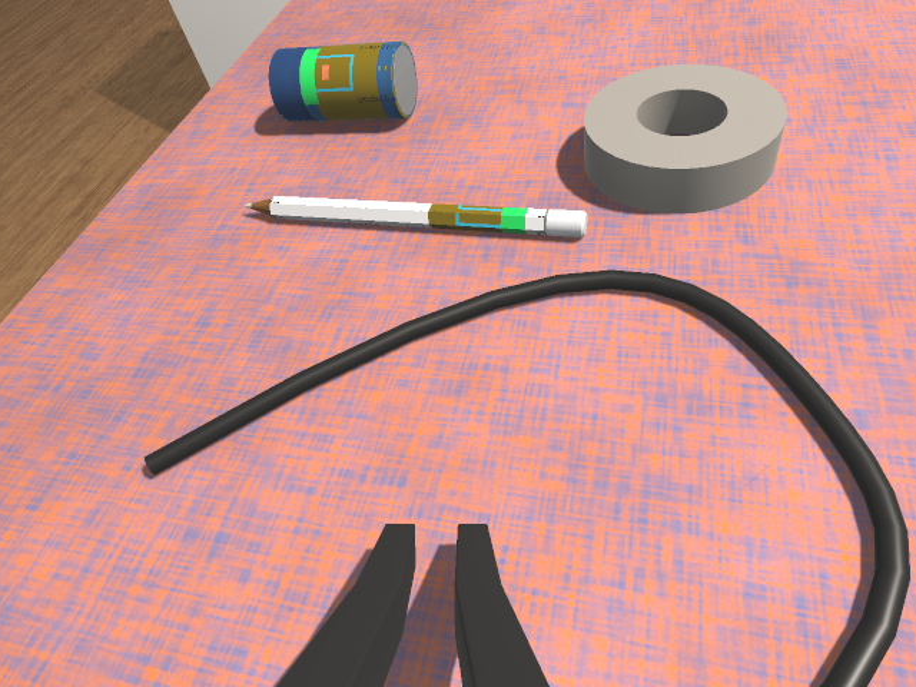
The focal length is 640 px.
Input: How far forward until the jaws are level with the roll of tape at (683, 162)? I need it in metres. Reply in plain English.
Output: Close to 0.076 metres.
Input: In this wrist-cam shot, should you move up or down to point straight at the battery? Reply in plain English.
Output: Up, toward the battery.
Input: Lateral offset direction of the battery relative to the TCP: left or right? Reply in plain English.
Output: Left, no doubt.
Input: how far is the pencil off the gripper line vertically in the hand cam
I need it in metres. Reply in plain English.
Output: Shift 0.087 metres up to line up.
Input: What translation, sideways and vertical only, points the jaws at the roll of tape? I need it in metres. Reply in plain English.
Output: I'd say 0.080 metres to the right and 0.103 metres up.
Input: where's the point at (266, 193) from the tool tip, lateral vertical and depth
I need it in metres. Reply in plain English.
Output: Move the gripper 0.082 metres to the left, 0.100 metres up and 0.136 metres forward.
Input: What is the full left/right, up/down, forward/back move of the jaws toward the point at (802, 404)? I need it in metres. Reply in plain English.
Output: The fingertips need to go 0.096 metres to the right, 0.031 metres up and 0.021 metres forward.
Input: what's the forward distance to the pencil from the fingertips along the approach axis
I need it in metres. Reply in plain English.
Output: Looks like 0.095 metres.
